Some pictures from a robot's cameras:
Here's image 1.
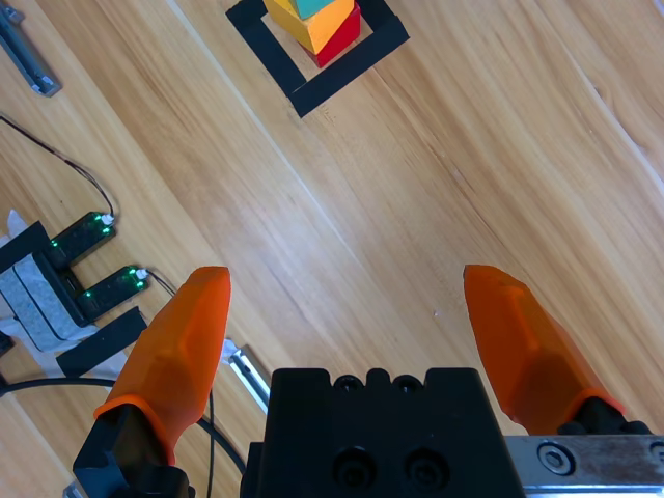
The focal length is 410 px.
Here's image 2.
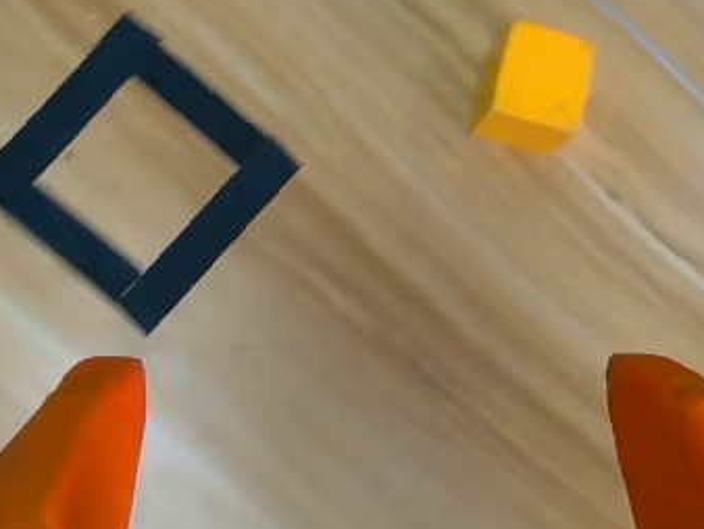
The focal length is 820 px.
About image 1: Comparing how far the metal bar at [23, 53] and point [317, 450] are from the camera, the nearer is point [317, 450].
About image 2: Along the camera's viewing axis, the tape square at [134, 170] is 0.365 m out.
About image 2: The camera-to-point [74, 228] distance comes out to 0.359 m.
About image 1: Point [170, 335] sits 0.101 m from the camera.
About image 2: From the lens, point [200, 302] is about 0.362 m away.
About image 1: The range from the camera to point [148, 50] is 0.322 m.
